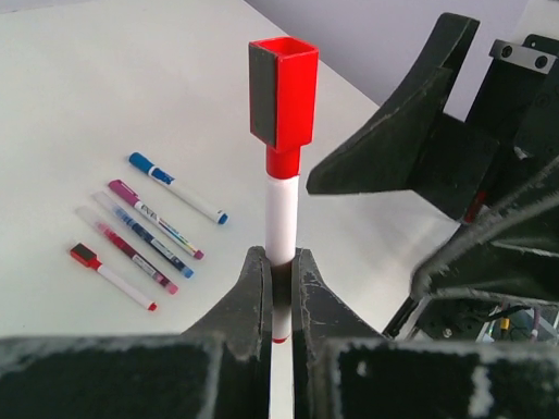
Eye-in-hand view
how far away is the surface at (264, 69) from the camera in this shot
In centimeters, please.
9.1

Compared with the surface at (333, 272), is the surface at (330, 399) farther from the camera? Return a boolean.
False

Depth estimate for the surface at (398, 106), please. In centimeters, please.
21.5

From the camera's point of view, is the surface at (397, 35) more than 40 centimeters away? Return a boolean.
True

